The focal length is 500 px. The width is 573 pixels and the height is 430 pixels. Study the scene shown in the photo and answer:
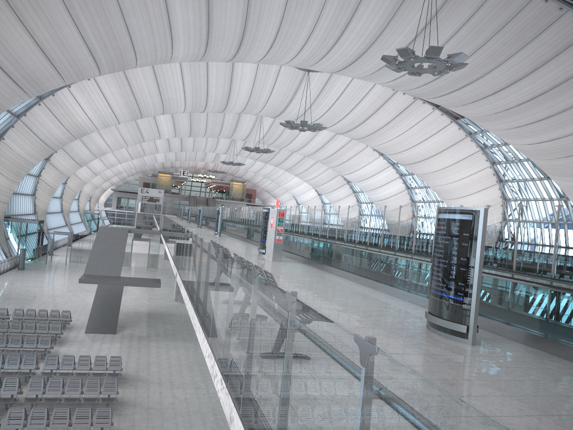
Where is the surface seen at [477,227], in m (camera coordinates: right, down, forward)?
(2.62, 0.17, 6.81)

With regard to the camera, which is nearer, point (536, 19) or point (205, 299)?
point (205, 299)

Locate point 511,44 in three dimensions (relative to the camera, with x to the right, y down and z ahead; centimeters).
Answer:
(1292, -977, 2846)

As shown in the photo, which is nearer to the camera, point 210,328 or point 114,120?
point 210,328

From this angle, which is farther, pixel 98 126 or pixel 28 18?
pixel 98 126

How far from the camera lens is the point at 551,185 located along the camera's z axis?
44.6m

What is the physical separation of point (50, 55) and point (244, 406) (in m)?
26.1

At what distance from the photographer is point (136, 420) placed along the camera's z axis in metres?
14.9

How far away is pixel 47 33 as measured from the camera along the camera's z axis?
77.6 ft

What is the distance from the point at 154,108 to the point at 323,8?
23.7 metres

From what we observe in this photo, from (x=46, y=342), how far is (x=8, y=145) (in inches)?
1006

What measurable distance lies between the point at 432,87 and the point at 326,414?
114 feet

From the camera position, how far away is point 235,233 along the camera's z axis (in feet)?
106

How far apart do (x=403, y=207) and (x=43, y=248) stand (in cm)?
4261

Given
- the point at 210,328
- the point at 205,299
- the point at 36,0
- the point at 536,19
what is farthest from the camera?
the point at 536,19

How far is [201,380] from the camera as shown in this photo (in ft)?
62.5

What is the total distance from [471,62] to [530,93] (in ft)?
16.1

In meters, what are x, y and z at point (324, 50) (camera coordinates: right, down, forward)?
(2.30, -10.05, 30.26)

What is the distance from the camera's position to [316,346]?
7.25ft

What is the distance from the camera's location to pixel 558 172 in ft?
126

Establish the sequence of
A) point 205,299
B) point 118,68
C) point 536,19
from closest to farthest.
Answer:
point 205,299
point 536,19
point 118,68

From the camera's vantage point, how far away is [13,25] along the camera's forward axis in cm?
2257

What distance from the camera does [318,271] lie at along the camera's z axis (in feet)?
49.0
